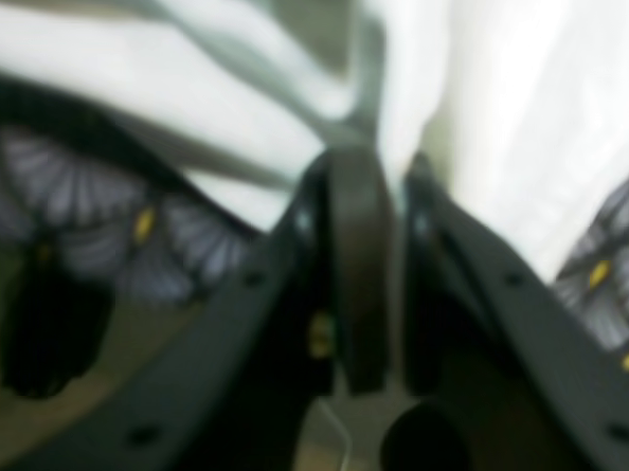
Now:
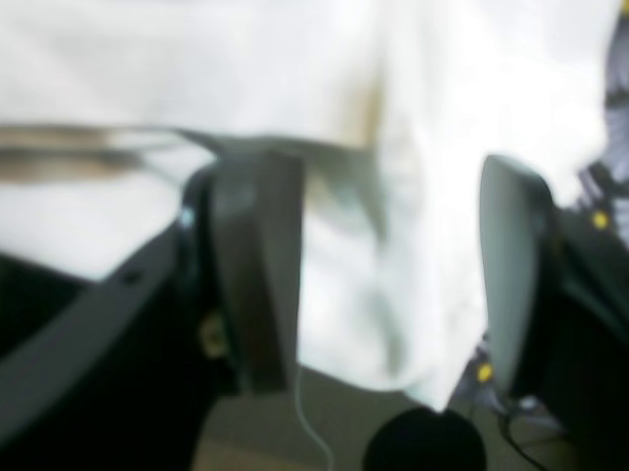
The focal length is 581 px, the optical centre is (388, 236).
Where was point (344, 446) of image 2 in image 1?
[363, 431]
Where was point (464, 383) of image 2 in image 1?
hidden
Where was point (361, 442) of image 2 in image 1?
[380, 430]
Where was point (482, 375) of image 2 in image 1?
hidden
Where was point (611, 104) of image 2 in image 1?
out of view
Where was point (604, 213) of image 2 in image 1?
out of view
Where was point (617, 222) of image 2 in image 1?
out of view
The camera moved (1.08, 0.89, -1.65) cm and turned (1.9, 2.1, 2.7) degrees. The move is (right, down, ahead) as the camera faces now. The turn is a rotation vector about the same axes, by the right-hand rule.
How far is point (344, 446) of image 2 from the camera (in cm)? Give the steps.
Match in image 1: (363, 431)
Lens distortion: small
With the camera's turn undone = (363, 431) rotated by (-1.9, -2.1, -2.7) degrees = (351, 455)
Disparity in y = 455 - 446 = 9 px, too small to triangulate
Depth by eye ≈ 97.9 cm
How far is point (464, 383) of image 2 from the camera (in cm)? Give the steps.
Match in image 1: hidden, so can't triangulate
Depth by eye ≈ 18.8 cm
